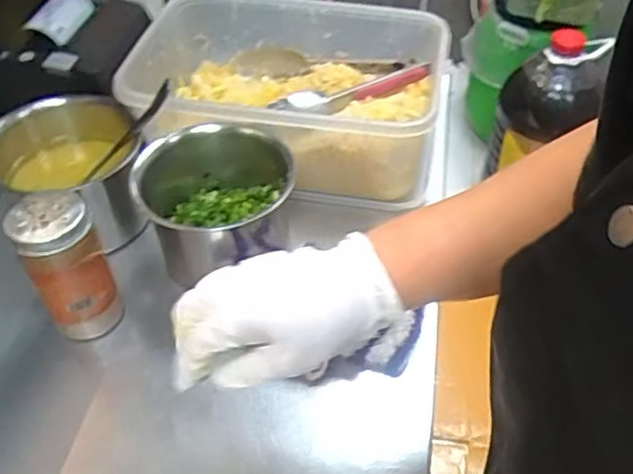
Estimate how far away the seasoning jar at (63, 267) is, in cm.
52.7
